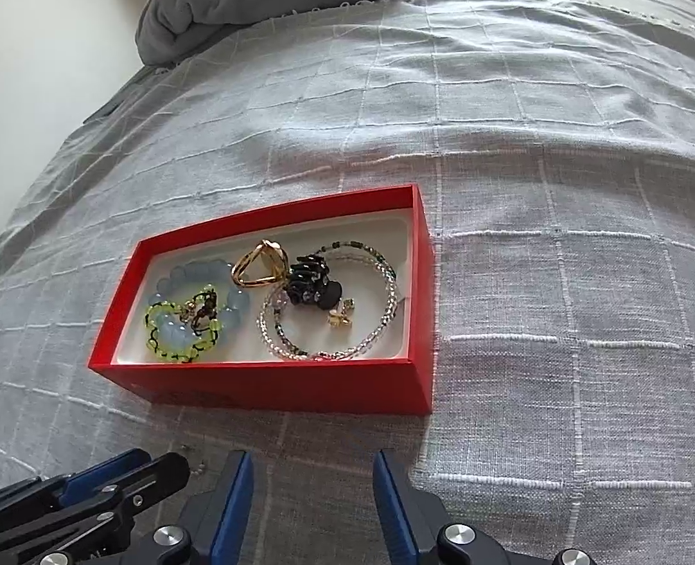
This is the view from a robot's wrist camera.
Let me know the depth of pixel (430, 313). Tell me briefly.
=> It's 7.0 inches away.
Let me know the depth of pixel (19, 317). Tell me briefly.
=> It's 14.1 inches away.
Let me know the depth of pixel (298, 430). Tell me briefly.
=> It's 7.3 inches away.
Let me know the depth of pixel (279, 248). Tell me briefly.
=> It's 7.4 inches away.
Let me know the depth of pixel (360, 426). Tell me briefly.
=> It's 7.0 inches away.
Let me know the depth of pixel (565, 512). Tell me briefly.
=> It's 5.1 inches away.
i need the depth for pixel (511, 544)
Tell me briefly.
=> Close to 5.1 inches.
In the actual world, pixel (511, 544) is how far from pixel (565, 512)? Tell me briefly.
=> 1.1 inches
